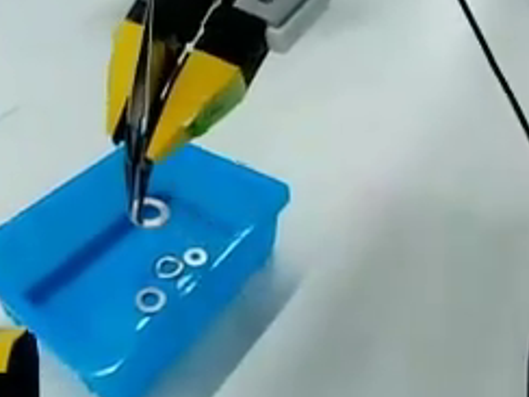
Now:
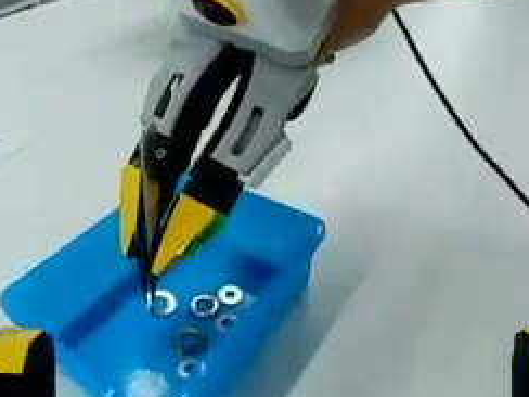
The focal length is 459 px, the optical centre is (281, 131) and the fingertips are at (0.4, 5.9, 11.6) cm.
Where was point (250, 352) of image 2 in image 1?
[210, 314]
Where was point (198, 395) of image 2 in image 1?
[154, 353]
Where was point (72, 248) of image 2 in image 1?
[42, 204]
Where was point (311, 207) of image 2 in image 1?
[278, 173]
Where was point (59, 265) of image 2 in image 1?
[33, 221]
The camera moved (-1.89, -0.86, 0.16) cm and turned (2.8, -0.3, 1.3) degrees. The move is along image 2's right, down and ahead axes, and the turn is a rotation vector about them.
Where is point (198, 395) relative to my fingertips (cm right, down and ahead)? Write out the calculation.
Same point in image 1: (154, 353)
Lens distortion: too large to triangulate
Depth by eye ~ 18.6 cm
Right of the camera ~ -3.9 cm
Down from the camera ~ 12.3 cm
From the fingertips = (right, down, depth) - fingertips = (-3.9, 12.3, 18.6) - (0.4, 5.9, 11.6) = (-4.3, 6.4, 7.0) cm
Between the fingers? no
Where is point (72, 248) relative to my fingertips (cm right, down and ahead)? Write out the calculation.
Same point in image 1: (42, 204)
Lens distortion: too large to triangulate
Depth by eye ~ 24.7 cm
Right of the camera ~ -12.4 cm
Down from the camera ~ 6.9 cm
From the fingertips = (right, down, depth) - fingertips = (-12.4, 6.9, 24.7) - (0.4, 5.9, 11.6) = (-12.8, 1.0, 13.1) cm
Between the fingers? no
